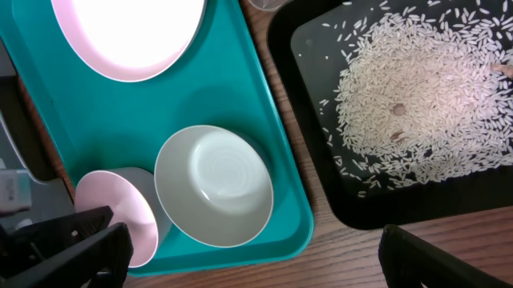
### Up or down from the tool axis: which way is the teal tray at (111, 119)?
down

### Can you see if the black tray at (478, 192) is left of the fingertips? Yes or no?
no

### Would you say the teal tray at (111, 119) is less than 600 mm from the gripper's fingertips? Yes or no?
yes

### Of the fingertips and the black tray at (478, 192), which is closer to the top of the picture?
the black tray at (478, 192)

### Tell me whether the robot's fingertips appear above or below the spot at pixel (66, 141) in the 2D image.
below

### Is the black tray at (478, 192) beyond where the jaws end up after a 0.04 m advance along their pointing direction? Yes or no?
yes

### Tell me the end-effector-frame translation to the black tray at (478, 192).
right 170 mm, down 44 mm, forward 92 mm

